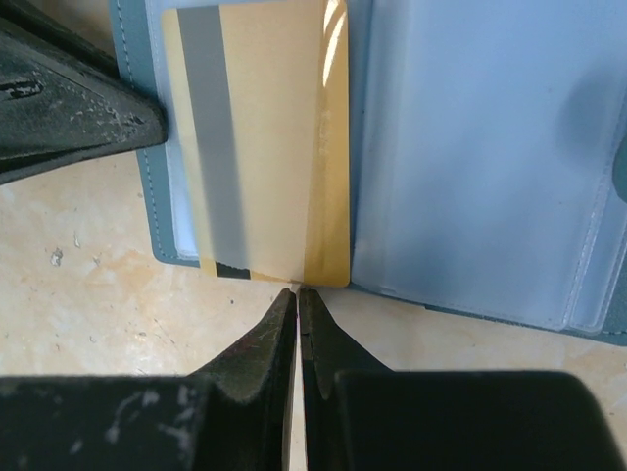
Would cropping away the right half of the photo leave the part of the card holder at (503,147) in it?
=> no
A hand reaching in from which edge of the photo is less likely to knock the card holder at (503,147), right or left?
=> left
